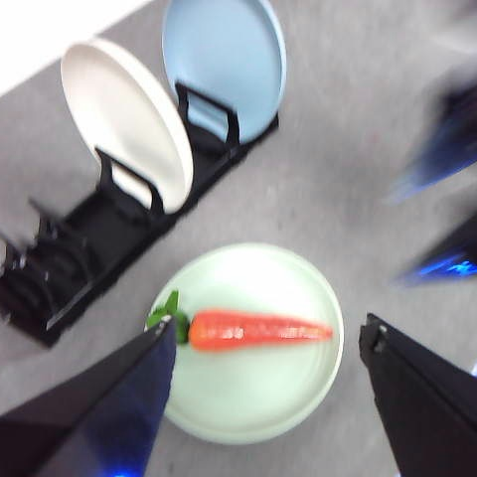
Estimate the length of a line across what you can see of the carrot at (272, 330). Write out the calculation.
Physical size ~ 14.3 cm
Opposite edges: (189, 330), (331, 330)
Size in the image = 331 - 189 = 142 px
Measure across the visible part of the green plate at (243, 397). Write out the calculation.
Physical size ~ 20.7 cm
Opposite edges: (240, 245), (262, 440)
Size in the image = sqrt((262 - 240)**2 + (440 - 245)**2) = 196 px
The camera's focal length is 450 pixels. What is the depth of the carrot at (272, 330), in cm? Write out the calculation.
Distance from the camera = focal length * physical size / size in the image = 450 * 14.3 / 142 = 45.3 cm
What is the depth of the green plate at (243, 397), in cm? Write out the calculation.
Distance from the camera = focal length * physical size / size in the image = 450 * 20.7 / 196 = 47.5 cm
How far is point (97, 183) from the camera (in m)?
0.579
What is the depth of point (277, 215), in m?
0.555
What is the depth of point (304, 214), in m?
0.551
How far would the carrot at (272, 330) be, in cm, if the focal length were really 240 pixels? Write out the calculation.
Distance from the camera = focal length * physical size / size in the image = 240 * 14.3 / 142 = 24.2 cm
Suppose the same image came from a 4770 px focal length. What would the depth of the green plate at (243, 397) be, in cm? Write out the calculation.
Distance from the camera = focal length * physical size / size in the image = 4770 * 20.7 / 196 = 503.8 cm
